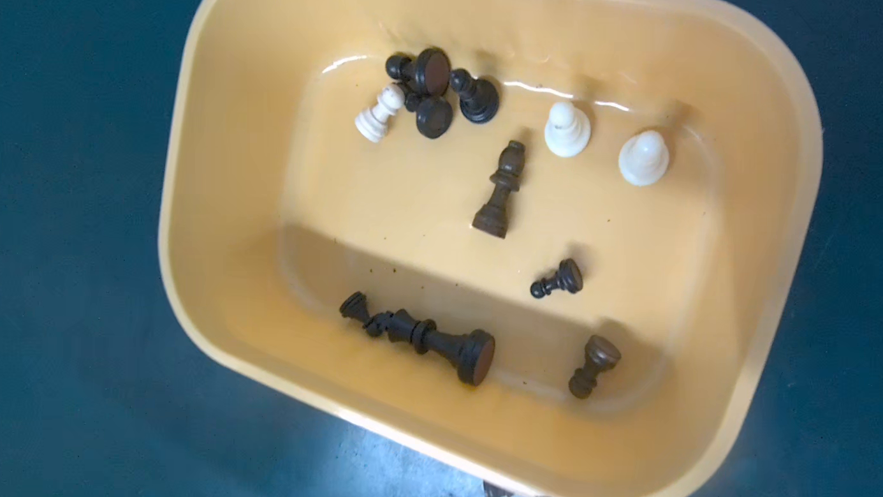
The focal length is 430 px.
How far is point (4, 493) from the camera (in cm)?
34.7
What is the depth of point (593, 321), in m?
0.209
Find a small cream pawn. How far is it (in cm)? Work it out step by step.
Pixel: (371, 119)
Endpoints: (362, 134), (403, 93)
Apparent size = sqrt((403 - 362)**2 + (134 - 93)**2) = 58 px
Physical size ~ 2.8 cm
Distance = focal length * physical size / apparent size = 430 * 2.8 / 58 = 20.8 cm
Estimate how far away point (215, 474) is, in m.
0.285
